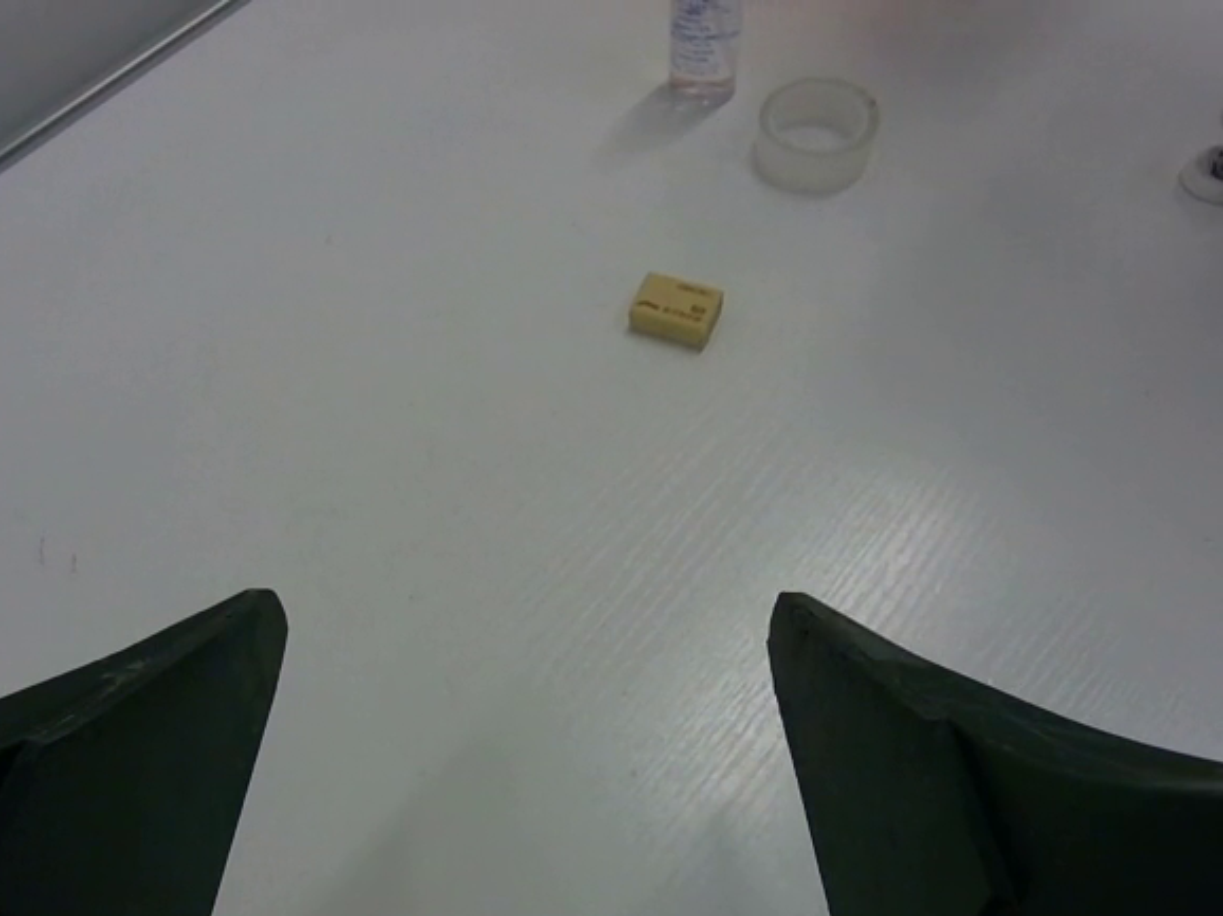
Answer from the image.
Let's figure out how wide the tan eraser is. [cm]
3.3cm
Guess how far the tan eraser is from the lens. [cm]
32.2cm
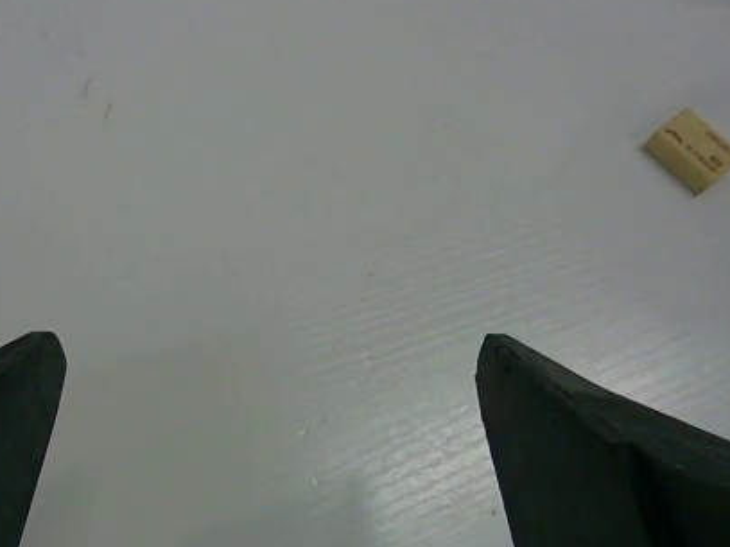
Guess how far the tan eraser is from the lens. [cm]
29.3cm
